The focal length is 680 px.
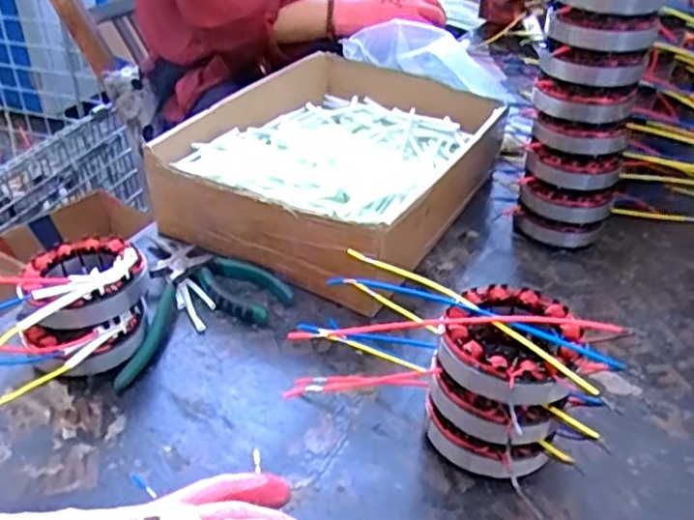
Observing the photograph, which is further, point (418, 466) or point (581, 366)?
point (418, 466)

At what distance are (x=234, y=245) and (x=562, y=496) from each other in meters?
0.328

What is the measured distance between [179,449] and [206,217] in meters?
0.229

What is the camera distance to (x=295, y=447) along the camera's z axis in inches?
17.69

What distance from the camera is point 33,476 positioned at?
0.420m

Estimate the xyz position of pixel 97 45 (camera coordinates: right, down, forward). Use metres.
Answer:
(-0.453, -0.388, 1.226)

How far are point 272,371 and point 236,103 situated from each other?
304 mm

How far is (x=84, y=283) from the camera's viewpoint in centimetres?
45.3

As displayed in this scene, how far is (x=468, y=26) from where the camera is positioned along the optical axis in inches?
46.15

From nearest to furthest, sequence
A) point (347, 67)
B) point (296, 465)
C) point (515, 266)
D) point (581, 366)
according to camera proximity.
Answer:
point (581, 366) < point (296, 465) < point (515, 266) < point (347, 67)

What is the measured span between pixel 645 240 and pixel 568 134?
156 mm

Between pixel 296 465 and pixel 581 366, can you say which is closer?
pixel 581 366

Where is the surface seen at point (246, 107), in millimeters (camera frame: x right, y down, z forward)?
(-103, -156, 693)

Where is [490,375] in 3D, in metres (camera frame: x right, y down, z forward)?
(0.080, 0.065, 0.379)

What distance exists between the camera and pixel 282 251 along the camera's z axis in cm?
55.6

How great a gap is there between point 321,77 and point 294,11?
0.200 metres

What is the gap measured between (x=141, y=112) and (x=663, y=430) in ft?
3.251

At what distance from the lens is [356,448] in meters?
0.450

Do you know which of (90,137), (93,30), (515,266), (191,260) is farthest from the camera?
(90,137)

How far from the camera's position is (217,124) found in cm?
64.9

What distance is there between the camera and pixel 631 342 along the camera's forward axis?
54.7 centimetres

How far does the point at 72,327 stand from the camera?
458 mm
